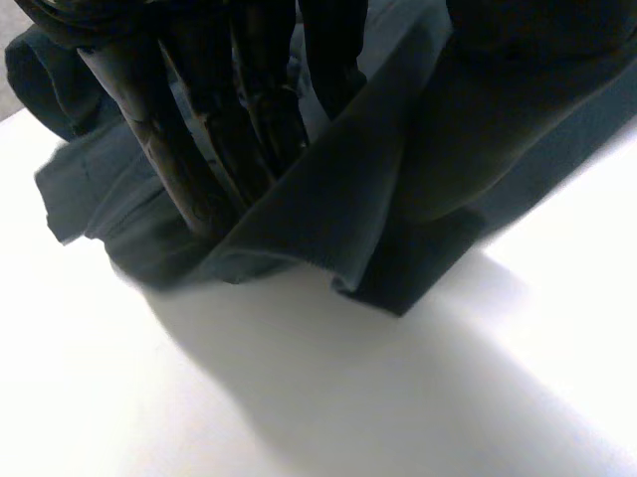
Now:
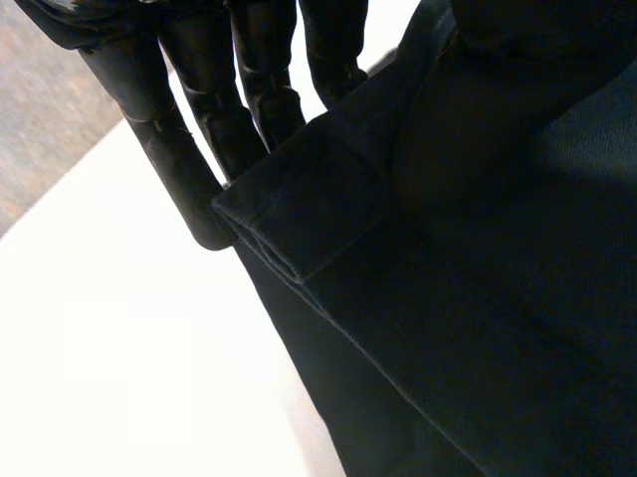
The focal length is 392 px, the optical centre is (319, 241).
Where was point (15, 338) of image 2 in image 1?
out of view
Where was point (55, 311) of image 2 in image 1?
out of view
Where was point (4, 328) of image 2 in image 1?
out of view
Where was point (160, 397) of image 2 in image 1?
out of view
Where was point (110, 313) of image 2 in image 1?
out of view
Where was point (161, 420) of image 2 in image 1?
out of view
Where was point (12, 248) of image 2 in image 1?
out of view
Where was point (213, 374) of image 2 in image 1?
out of view
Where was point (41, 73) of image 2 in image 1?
out of view
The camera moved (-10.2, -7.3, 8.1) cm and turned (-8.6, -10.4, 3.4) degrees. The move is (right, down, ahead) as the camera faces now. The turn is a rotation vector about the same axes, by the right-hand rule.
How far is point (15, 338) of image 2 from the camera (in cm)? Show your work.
Match in image 1: out of view, so can't triangulate
Depth ≈ 34.1 cm
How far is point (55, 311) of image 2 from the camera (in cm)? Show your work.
Match in image 1: out of view, so can't triangulate
Depth ≈ 32.1 cm
